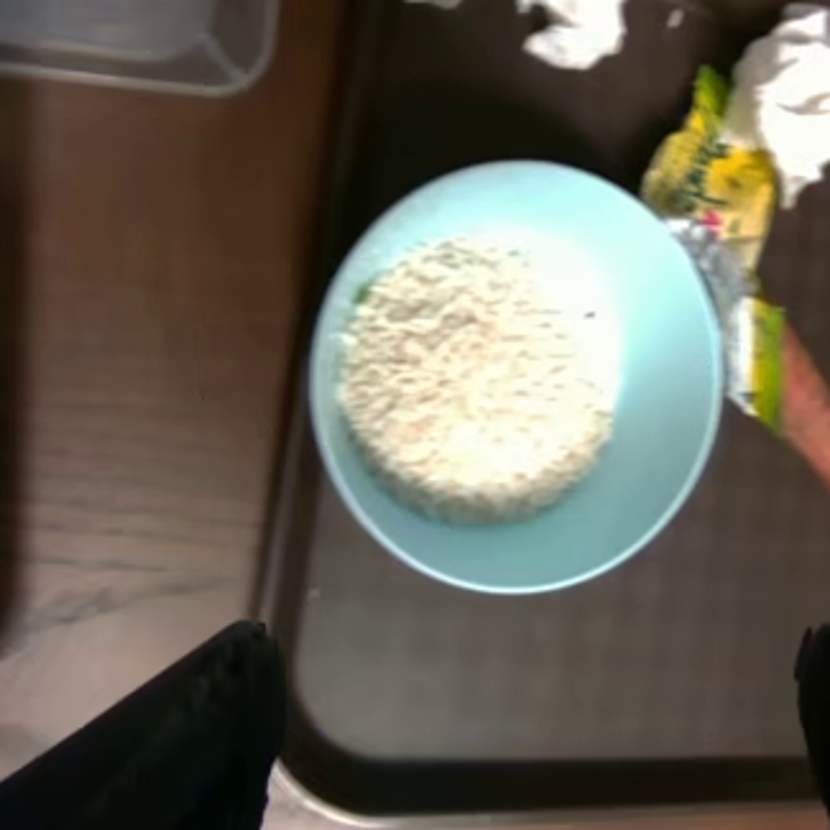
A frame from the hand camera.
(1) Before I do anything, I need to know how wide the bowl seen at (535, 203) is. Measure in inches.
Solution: 4.6in
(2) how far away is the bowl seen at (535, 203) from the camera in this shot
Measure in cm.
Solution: 24.2cm
